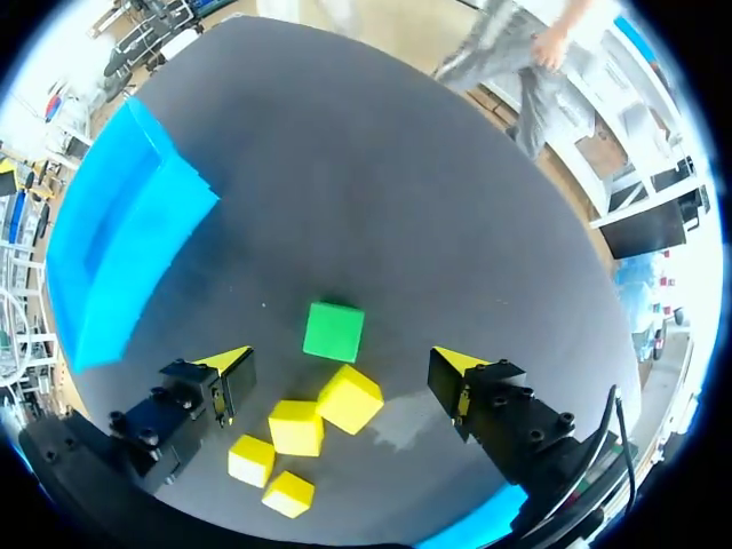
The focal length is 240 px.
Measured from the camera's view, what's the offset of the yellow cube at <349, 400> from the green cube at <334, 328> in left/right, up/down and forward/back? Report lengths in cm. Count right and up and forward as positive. +0.8, -4.2, -0.7
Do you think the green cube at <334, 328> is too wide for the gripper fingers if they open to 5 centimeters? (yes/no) no
